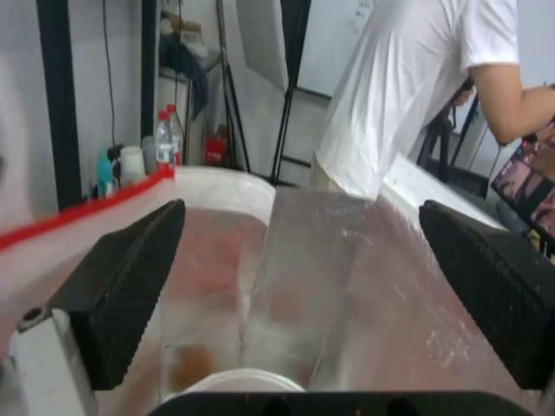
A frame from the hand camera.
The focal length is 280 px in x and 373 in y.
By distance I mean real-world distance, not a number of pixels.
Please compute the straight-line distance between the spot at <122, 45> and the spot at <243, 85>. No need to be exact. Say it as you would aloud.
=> One hundred fifty-two centimetres.
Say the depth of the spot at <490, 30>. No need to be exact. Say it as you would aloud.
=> Seventy-one centimetres.
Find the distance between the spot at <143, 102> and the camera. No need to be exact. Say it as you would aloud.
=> One hundred thirteen centimetres.
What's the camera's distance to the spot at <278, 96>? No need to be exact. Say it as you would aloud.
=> Two hundred forty-four centimetres.
